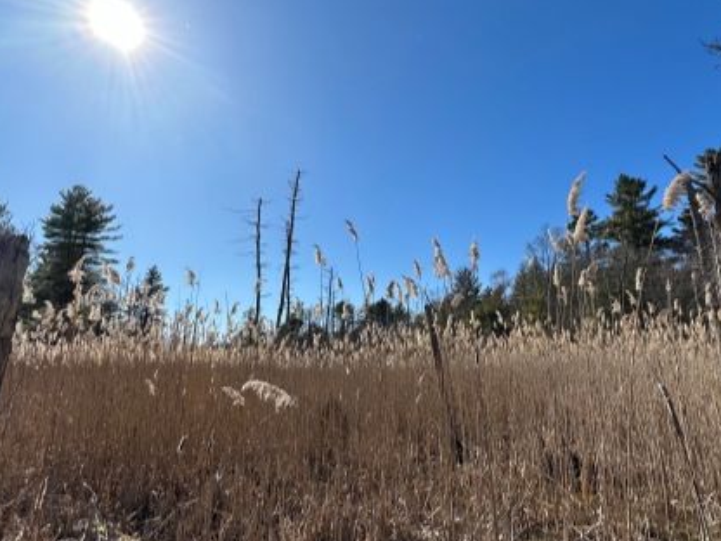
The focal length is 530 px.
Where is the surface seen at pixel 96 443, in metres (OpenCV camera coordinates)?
(-1.65, 1.09, 3.39)

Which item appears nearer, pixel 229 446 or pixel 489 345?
pixel 229 446

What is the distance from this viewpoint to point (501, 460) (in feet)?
9.03

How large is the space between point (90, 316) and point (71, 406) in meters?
1.92

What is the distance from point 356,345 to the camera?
630cm

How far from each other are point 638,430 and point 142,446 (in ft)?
9.87

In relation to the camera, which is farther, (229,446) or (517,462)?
(229,446)

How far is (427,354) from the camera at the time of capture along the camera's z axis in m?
4.96

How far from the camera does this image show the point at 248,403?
3.89 m

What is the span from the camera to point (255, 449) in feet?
11.4

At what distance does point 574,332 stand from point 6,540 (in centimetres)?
357

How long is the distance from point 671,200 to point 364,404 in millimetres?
2661

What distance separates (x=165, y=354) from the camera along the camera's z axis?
181 inches

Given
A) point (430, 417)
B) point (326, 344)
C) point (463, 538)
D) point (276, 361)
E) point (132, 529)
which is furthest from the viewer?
point (326, 344)

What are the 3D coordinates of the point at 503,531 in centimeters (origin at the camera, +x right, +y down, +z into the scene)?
(65, 119, 234)

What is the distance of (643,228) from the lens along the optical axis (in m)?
22.4

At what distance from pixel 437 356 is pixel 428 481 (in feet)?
2.70

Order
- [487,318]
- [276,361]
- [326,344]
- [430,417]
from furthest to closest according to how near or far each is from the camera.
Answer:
[487,318]
[326,344]
[276,361]
[430,417]

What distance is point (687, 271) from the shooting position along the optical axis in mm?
14443

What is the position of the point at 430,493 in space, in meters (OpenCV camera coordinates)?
(0.38, 1.20, 2.79)

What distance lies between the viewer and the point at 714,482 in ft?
9.04

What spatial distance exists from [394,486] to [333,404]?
4.48 ft

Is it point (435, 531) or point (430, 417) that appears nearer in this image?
point (435, 531)
